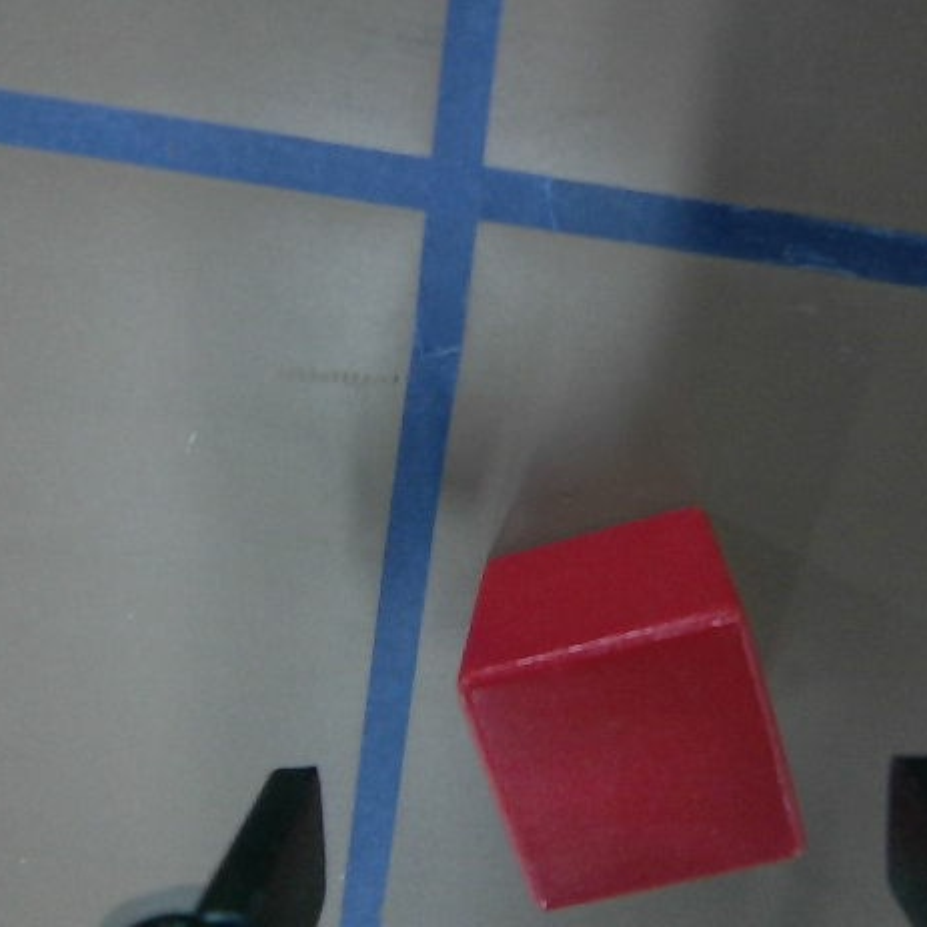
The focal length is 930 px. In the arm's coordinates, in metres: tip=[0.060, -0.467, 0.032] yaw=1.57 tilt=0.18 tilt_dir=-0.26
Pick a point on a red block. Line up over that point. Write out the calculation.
Red block: pixel (615, 701)
Going straight down, the gripper lands at: (597, 782)
Offset right in the image: about 0.002 m
Offset up in the image: about 0.022 m
Image right, in the arm's axes = (cos(yaw), sin(yaw)) = (cos(1.57), sin(1.57)) = (0.001, 1.000)
Image up, in the arm's axes = (-sin(yaw), cos(yaw)) = (-1.000, 0.001)
Move = offset right * image right + offset up * image up = 0.002 * (0.001, 1.000) + 0.022 * (-1.000, 0.001) = (-0.022, 0.002) m
New position = tip + move = (0.060, -0.467) + (-0.022, 0.002) = (0.038, -0.465) m
Length of the move = sqrt((-0.022)^2 + 0.002^2) = 0.022 m
Lined up before the move (within 0.02 m)? 0.022 >= 0.02, so no
